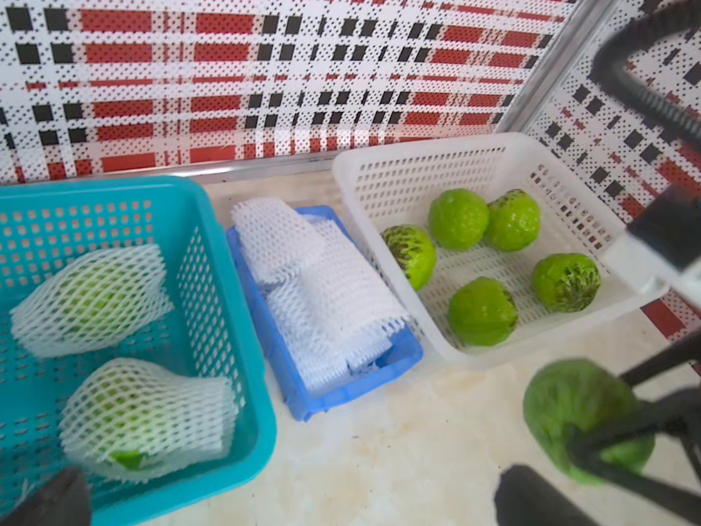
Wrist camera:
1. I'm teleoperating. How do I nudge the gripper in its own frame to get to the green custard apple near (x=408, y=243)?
12.7 cm to the right, 11.4 cm down, 35.3 cm forward
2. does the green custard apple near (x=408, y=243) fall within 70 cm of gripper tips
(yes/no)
Yes
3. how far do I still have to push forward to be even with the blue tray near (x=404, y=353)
26.9 cm
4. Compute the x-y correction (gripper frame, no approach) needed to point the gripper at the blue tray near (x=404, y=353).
11.2 cm to the right, 18.6 cm down
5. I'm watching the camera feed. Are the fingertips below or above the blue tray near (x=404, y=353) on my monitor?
Below
